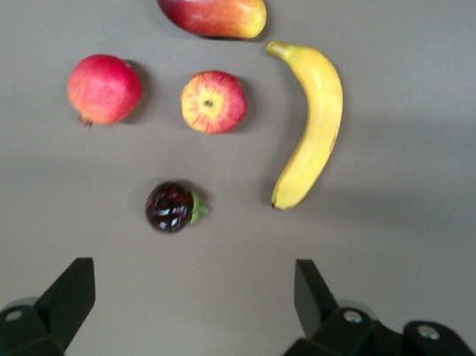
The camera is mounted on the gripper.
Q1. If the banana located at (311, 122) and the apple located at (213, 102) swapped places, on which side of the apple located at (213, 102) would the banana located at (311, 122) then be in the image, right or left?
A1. Left.

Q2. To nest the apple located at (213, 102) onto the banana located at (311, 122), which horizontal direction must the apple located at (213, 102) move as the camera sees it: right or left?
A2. Right.

